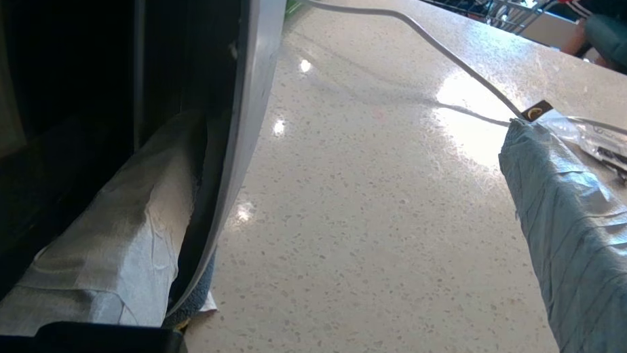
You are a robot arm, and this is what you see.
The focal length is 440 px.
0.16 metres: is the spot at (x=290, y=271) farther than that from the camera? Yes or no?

Yes

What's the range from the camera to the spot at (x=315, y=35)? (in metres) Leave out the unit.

0.517

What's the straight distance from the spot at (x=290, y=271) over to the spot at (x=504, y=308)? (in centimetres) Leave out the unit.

15.3

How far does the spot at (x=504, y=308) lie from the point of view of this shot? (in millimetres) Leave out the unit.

308

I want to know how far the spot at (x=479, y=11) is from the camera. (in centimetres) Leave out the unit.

115.3

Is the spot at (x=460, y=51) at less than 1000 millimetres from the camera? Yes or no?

Yes

